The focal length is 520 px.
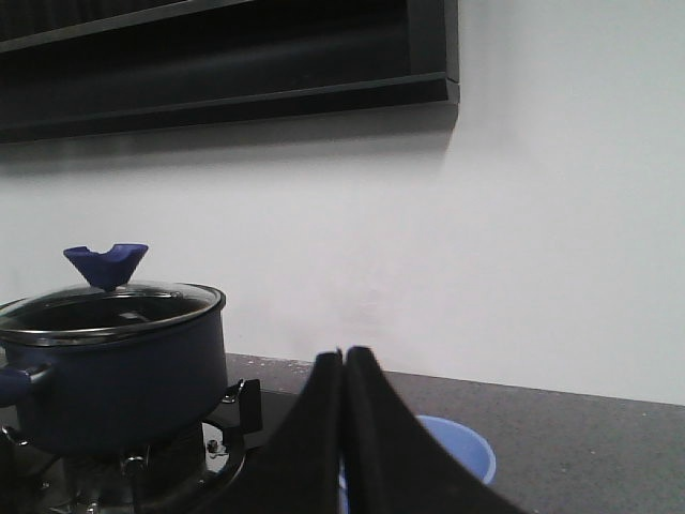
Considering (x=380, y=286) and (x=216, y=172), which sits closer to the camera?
(x=380, y=286)

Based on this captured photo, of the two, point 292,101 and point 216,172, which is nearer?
point 292,101

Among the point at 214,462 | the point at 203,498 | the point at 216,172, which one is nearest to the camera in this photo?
the point at 203,498

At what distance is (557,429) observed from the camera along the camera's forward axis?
1.594 feet

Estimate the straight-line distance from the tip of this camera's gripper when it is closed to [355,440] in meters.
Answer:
0.035

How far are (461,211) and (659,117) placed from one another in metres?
0.196

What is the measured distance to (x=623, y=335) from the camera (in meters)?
0.519

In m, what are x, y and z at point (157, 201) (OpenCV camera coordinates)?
(-0.260, -0.061, 0.725)

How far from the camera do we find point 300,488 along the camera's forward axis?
0.065m

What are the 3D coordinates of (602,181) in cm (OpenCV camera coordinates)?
(24.3, -6.1, 50.4)

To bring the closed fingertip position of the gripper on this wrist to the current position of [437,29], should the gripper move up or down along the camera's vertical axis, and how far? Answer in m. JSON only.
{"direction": "up", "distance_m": 0.228}

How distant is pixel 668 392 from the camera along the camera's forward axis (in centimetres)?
51.4

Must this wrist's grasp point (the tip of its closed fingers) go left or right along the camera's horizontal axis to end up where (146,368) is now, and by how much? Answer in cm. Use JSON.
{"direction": "left", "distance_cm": 13.8}

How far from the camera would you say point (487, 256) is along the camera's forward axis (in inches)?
21.94

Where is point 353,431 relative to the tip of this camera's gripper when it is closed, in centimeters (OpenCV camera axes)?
(0.0, -0.2, -3.1)

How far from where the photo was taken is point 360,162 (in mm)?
598

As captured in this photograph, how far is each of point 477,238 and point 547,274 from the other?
78 millimetres

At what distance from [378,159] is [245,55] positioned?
0.188 meters

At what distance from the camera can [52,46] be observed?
2.246 ft

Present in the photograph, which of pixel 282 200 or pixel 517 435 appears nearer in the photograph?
pixel 517 435

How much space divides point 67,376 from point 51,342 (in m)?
0.025

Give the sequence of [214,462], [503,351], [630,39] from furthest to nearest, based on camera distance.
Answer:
1. [503,351]
2. [630,39]
3. [214,462]

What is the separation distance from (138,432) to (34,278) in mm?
606

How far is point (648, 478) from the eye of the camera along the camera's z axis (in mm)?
411

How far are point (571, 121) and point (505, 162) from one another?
6.9cm

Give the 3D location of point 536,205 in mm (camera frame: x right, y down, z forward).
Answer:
(191, -41, 530)

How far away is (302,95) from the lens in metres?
0.539
